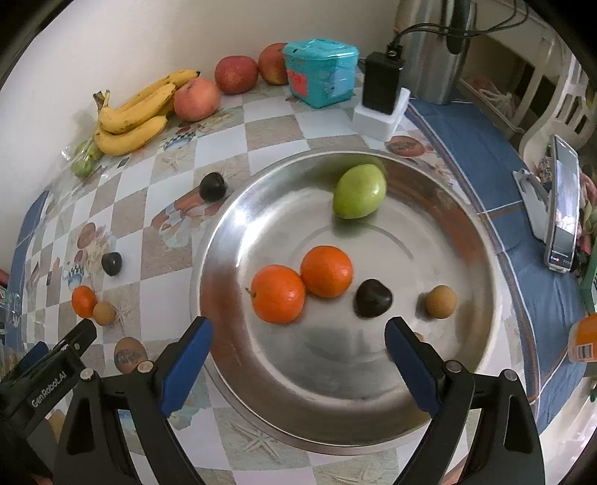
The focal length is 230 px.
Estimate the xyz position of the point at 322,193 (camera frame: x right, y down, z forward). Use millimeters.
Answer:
(23, -57, 201)

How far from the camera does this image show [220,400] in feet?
0.482

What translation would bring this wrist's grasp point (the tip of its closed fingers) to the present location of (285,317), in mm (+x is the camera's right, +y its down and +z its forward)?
(-9, 3, 14)

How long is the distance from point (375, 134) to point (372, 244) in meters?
0.141

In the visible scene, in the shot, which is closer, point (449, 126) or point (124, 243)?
point (124, 243)

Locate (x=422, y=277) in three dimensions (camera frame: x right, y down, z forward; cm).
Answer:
(10.3, 1.7, 16.8)

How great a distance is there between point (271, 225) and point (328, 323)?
93 mm

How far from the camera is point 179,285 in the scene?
0.186 meters

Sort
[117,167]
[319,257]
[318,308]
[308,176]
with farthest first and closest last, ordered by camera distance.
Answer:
[117,167], [308,176], [318,308], [319,257]

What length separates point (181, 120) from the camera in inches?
11.50

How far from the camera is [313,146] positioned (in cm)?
23.0

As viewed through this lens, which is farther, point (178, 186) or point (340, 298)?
point (178, 186)

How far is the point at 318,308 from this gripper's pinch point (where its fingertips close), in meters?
0.042

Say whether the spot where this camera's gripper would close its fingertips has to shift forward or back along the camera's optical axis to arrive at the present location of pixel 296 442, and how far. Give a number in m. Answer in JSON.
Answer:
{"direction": "back", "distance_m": 0.024}

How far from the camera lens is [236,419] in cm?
14.0

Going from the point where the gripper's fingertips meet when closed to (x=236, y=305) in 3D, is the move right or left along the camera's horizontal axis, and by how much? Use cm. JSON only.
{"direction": "left", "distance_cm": 4.8}

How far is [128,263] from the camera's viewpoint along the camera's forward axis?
0.656 ft

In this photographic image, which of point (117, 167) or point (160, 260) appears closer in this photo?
point (160, 260)

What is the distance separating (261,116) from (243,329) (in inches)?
10.32

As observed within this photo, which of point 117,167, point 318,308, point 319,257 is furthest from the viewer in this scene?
point 117,167

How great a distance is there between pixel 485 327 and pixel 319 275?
0.443ft

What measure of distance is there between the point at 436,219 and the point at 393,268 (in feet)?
0.207

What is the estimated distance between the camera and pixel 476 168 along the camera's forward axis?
207 mm

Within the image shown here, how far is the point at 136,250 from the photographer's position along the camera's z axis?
205mm

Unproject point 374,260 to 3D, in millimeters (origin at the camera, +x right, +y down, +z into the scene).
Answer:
(62, 3, 179)

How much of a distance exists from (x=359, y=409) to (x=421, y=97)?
0.423 meters

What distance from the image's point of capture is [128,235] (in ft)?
0.698
